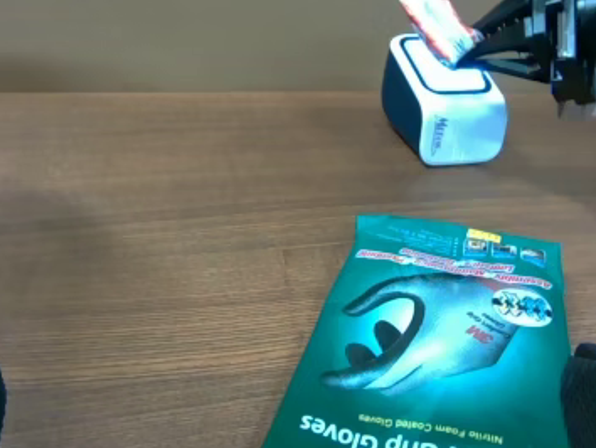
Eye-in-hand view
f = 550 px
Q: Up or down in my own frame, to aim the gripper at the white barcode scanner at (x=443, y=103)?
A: Down
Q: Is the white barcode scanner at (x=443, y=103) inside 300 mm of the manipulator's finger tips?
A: No
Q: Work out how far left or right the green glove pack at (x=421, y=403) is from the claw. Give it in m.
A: Right by 0.06 m
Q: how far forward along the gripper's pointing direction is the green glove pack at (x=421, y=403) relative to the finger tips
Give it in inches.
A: 5 in
